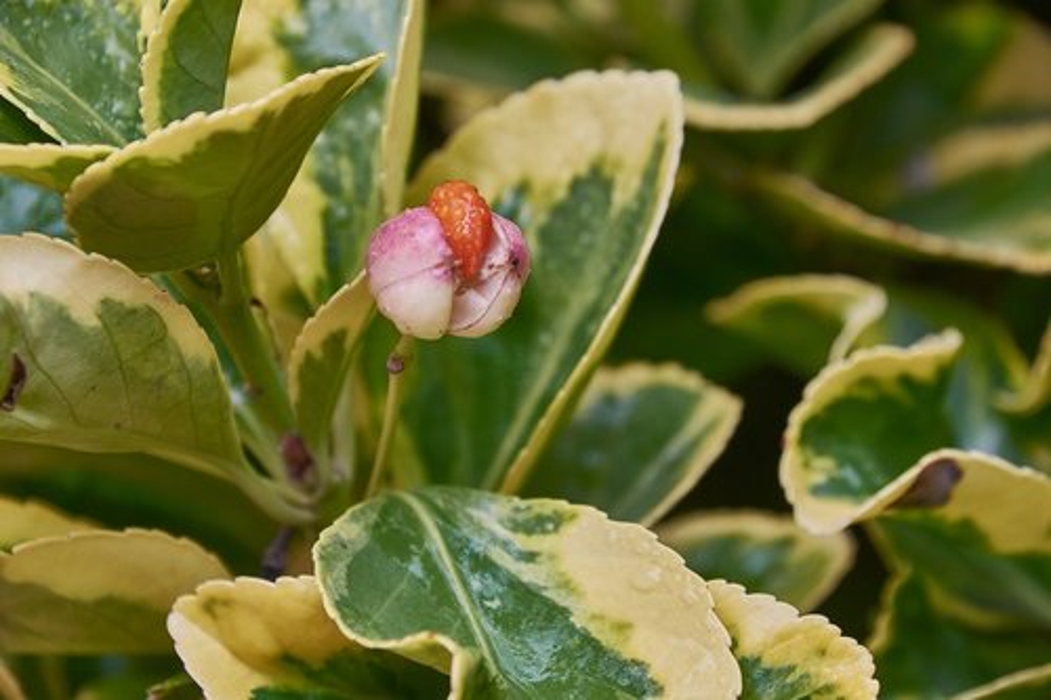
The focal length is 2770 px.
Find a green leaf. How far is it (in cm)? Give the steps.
Pixel: (524, 593)
Opposite edges: (318, 543), (726, 648)
Size in pixels = sqrt((726 - 318)**2 + (648 - 543)**2) = 421 px
Real size ~ 2.5 cm
Depth = focal length * real size / size in pixels = 2770 * 2.5 / 421 = 16.4 cm
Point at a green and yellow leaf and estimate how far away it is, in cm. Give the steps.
Pixel: (576, 265)
Opposite edges: (459, 480), (619, 72)
Size in pixels = sqrt((619 - 459)**2 + (480 - 72)**2) = 438 px
Real size ~ 3.0 cm
Depth = focal length * real size / size in pixels = 2770 * 3.0 / 438 = 19.0 cm
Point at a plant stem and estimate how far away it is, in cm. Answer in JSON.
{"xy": [389, 410], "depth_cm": 17.3}
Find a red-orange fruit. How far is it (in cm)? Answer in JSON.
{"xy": [463, 225], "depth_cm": 15.7}
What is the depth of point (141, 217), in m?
0.158
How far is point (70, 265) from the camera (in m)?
0.162
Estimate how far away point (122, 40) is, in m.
0.168
